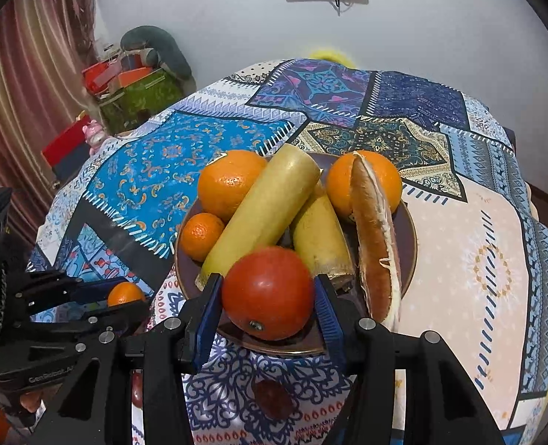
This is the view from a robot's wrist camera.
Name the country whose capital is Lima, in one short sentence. Lima is the capital of Peru.
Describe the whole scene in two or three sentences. A black gripper holds a red tomato over a plate of food on a table covered with a patterned patchwork cloth. Another black gripper is at the left, near a small orange fruit. Behind the table are a grey wall, a curtain and some colourful items piled in the corner.
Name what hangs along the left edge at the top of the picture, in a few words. A brownish curtain
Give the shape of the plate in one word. Round
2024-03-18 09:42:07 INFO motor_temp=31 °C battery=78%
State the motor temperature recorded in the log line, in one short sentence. The motor temperature recorded is 31 °C.
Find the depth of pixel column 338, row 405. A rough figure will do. 4 inches
